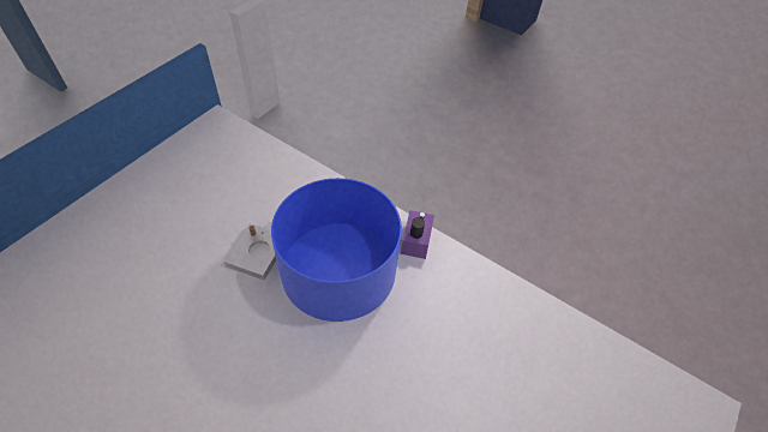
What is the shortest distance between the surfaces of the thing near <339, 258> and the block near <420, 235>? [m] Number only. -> 0.017
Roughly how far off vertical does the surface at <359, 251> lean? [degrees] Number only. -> 90
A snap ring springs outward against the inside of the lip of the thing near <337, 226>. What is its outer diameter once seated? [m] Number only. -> 0.235
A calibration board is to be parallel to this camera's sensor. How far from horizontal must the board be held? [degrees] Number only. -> 38
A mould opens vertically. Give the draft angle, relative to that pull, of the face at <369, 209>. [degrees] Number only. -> 0
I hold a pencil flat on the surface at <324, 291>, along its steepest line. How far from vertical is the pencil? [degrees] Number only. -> 0
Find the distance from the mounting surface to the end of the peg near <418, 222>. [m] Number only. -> 0.038
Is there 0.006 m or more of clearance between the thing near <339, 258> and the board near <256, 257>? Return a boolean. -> true
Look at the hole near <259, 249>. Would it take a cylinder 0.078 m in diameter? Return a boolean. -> false
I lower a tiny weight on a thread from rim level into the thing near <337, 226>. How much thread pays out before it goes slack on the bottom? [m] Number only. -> 0.147
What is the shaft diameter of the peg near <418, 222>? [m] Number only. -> 0.027
